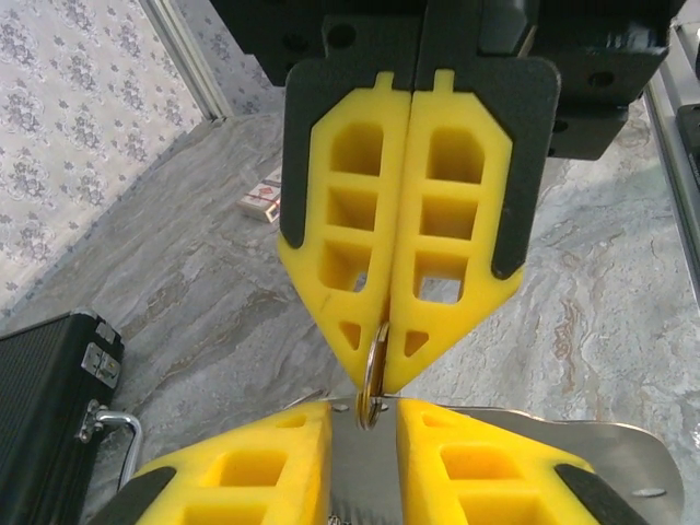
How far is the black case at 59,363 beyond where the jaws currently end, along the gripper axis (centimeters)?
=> 20.1
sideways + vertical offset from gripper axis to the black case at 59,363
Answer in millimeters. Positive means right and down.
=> -241, 148
